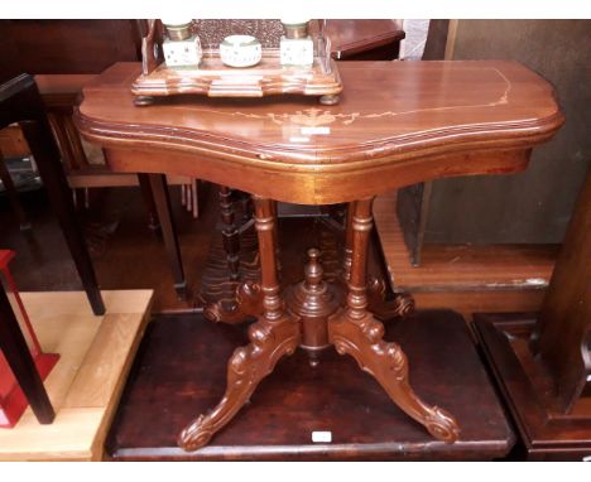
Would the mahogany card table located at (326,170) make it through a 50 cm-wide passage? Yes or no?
no

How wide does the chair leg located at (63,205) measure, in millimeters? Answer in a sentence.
A gripper closing on the chair leg located at (63,205) needs an opening of about 39 mm.

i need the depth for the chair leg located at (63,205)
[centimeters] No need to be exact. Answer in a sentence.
Seen from the camera, the chair leg located at (63,205) lies at a depth of 162 cm.

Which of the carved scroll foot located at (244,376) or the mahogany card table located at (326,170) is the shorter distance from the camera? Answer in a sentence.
In the depth comparison of the carved scroll foot located at (244,376) and the mahogany card table located at (326,170), the closer one is the mahogany card table.

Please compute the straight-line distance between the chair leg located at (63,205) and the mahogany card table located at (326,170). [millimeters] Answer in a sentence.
Taking depth into account, the chair leg located at (63,205) and the mahogany card table located at (326,170) are 658 mm apart.

